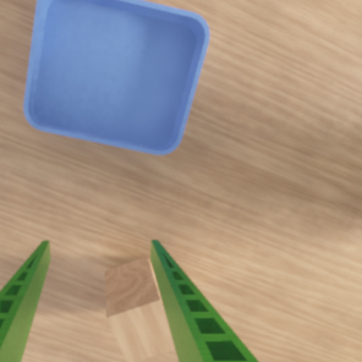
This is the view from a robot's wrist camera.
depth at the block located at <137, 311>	19 cm.
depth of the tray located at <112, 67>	20 cm.
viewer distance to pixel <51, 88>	19 cm.
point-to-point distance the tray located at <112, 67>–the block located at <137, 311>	16 cm.
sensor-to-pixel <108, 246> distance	24 cm.
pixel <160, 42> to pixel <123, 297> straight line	18 cm.
